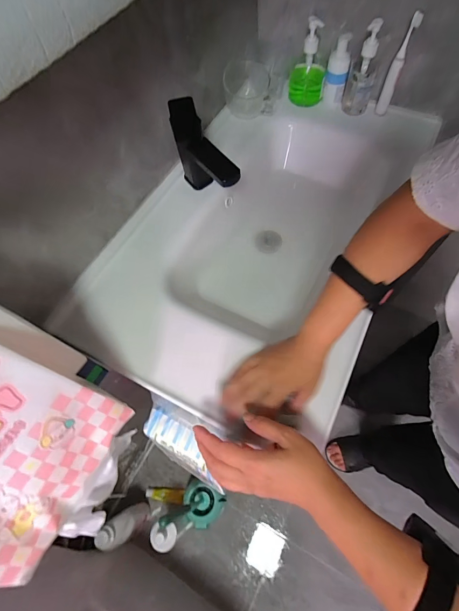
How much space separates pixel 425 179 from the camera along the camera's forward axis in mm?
302

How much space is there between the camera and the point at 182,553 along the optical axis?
42.81 inches

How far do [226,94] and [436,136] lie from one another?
0.494 m

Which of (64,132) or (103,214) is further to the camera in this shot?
(103,214)

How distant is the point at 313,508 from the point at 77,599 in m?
0.723

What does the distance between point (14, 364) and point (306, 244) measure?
58.6cm

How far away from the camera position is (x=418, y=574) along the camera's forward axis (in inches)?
11.02

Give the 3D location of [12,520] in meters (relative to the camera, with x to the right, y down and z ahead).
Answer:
(-0.227, 0.226, 0.373)

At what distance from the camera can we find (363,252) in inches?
15.27

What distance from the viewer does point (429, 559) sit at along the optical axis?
0.959 feet

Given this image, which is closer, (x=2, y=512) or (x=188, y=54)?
(x=2, y=512)

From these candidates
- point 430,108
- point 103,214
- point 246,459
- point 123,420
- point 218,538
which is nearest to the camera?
point 246,459

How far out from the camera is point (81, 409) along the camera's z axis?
0.392m

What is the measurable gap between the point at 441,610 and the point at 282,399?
0.772ft

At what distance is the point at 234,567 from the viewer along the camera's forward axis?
1081 mm

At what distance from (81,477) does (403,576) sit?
0.354 meters

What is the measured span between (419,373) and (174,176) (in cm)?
64.3

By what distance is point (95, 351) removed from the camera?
20.70 inches

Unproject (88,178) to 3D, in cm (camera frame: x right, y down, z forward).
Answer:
(-21.6, -20.1, 50.3)

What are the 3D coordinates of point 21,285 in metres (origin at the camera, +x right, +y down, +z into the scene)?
(-0.296, -0.033, 0.483)

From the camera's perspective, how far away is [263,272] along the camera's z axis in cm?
70.1

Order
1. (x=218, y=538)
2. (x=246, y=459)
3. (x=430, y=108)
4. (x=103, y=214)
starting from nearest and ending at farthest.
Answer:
1. (x=246, y=459)
2. (x=103, y=214)
3. (x=430, y=108)
4. (x=218, y=538)
